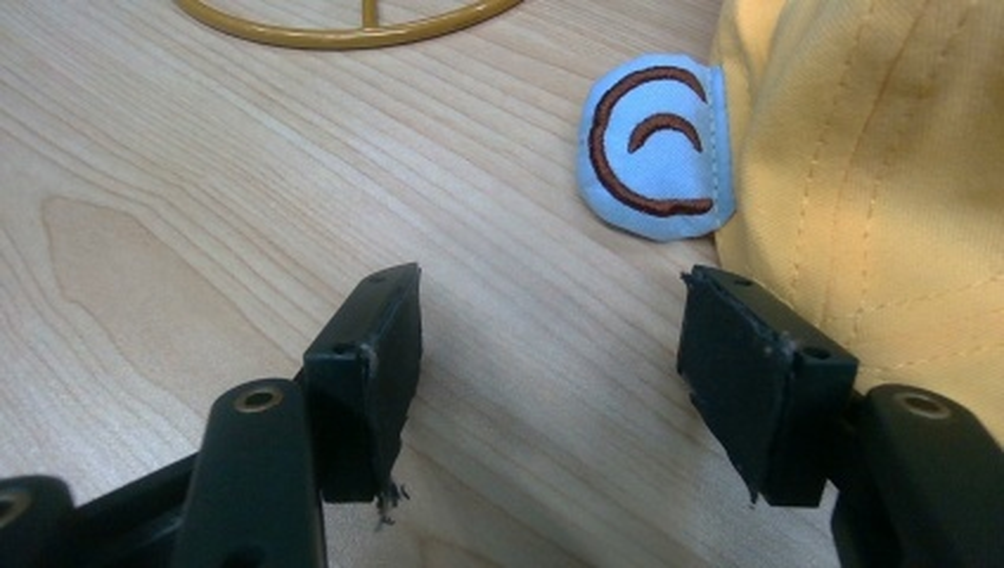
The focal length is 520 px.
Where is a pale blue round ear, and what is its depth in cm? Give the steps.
Location: (654, 131)
Edge pixels: (646, 55), (659, 239)
Apparent size = √((659 - 646)² + (239 - 55)²) = 184 px
Physical size ≈ 4.3 cm
Depth = focal length × physical size / apparent size = 520 × 4.3 / 184 = 12.2 cm
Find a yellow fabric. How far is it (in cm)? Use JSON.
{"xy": [865, 76], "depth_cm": 8.1}
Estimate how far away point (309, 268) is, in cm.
12.1
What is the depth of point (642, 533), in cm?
9.3
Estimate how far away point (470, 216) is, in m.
0.128
